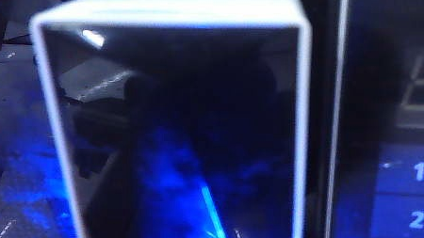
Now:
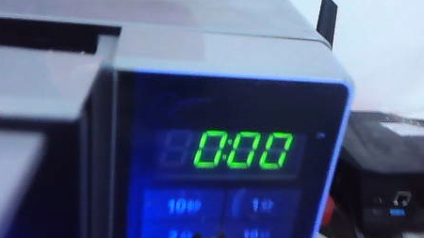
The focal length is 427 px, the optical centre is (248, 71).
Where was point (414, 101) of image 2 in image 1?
out of view
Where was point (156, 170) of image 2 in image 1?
[399, 114]
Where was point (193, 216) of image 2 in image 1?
out of view
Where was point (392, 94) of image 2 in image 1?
out of view
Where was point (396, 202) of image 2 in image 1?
out of view
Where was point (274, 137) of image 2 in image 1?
out of view
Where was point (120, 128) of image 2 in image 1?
[349, 46]
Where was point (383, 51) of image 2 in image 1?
out of view
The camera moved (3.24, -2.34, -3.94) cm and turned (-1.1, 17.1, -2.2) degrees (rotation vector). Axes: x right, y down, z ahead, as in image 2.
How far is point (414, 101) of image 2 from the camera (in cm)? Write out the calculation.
Match in image 1: out of view, so can't triangulate
Estimated depth ≈ 68.8 cm
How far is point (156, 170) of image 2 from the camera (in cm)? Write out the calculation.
Match in image 1: (399, 114)
Lens distortion: small
Corrected for the turn = (399, 114) rotated by (1.1, -17.1, 2.2) degrees = (264, 107)
Parallax in x = 264 - 156 = 108 px
Pixels from centre = 264 - 248 = 16 px
Depth = (focal length × move right - pixels from centre × move ahead) / parallax = (427 × 3.24 - 16 × (-3.94)) / 108 = (1383.48 - (-63.04)) / 108 = 1446.52 / 108 = 13.4 cm
